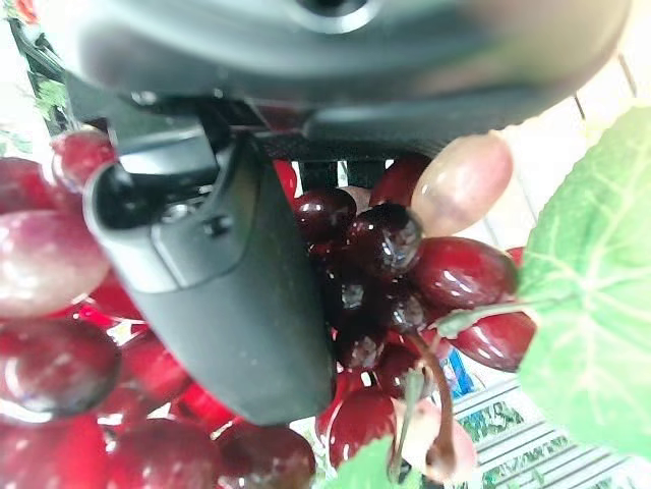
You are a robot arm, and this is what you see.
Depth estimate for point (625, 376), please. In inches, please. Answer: 2.8
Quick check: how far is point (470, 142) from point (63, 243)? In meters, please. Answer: 0.105
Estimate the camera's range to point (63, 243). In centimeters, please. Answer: 6.4
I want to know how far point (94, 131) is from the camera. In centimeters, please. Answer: 7.0
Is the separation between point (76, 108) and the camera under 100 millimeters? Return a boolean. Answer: true
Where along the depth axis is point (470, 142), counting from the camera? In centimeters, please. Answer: 8.8
